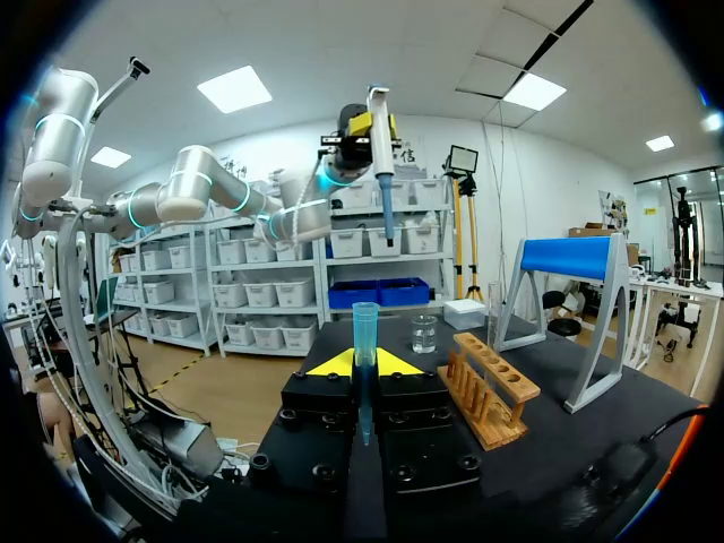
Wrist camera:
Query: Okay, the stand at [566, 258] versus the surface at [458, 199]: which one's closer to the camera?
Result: The stand at [566, 258]
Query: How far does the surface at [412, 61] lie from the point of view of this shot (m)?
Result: 1.48 meters
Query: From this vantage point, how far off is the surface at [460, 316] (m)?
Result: 0.68 meters
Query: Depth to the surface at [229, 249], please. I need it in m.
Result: 2.06 meters
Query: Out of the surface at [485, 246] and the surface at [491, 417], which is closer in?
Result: The surface at [491, 417]
